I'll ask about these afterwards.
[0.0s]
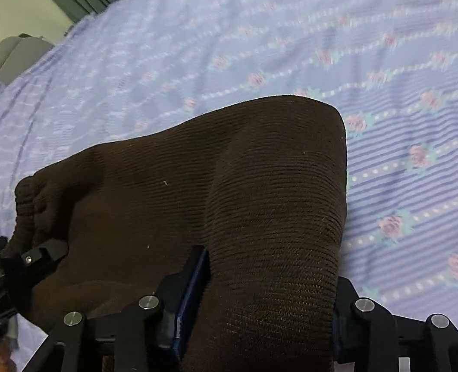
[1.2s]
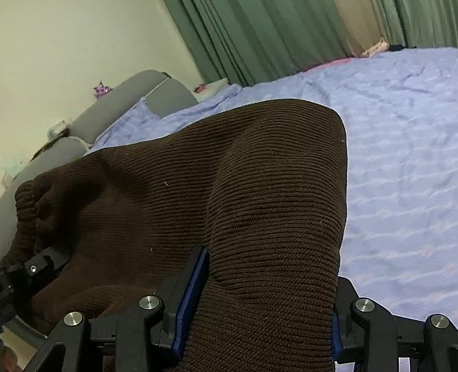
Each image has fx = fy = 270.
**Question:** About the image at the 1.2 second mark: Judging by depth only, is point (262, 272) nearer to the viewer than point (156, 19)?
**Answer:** Yes

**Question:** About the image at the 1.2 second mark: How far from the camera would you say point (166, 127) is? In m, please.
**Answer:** Around 1.260 metres

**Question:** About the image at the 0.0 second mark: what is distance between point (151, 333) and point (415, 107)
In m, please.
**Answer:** Around 0.271 metres

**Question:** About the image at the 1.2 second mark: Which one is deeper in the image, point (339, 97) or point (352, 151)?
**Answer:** Point (339, 97)

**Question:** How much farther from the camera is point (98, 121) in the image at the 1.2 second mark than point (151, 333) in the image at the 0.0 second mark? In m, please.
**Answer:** 1.314 metres

